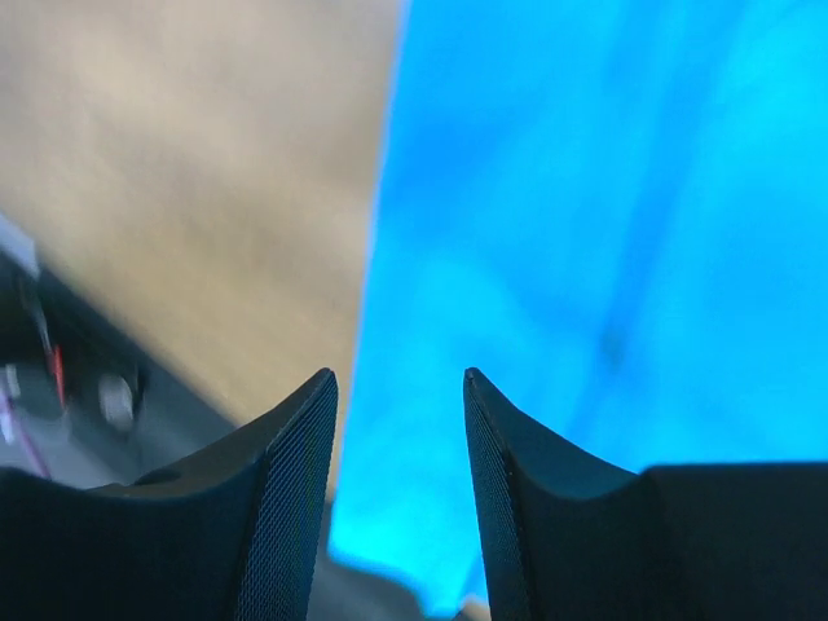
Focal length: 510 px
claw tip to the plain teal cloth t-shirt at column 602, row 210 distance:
108 mm
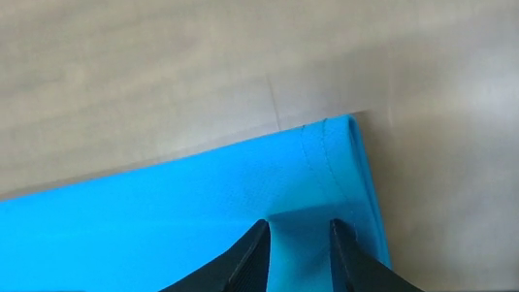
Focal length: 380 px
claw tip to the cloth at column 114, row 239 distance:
91 mm
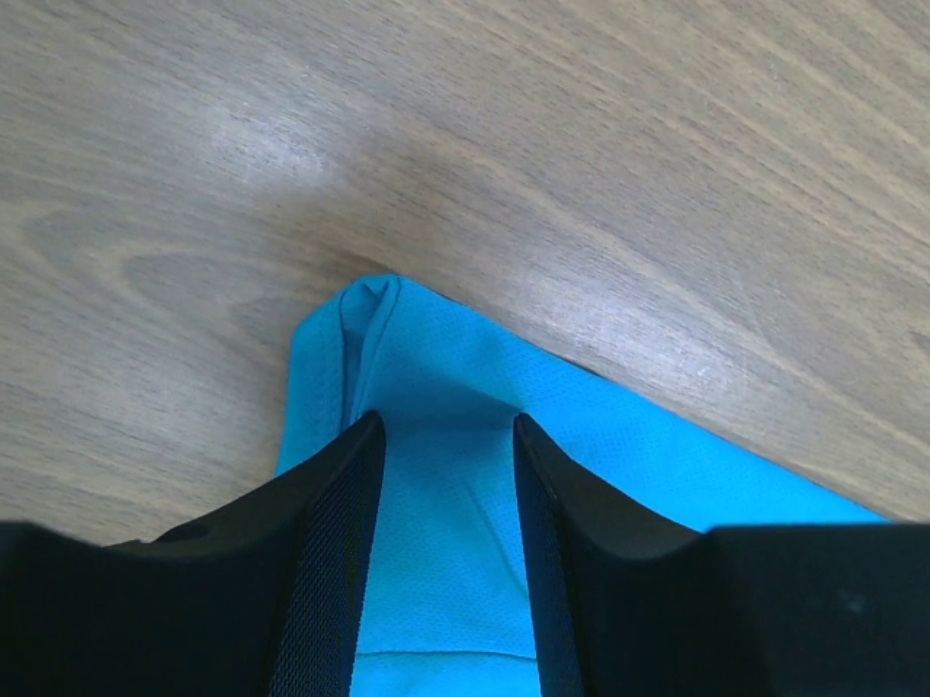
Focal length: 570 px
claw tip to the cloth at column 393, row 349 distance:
24 mm
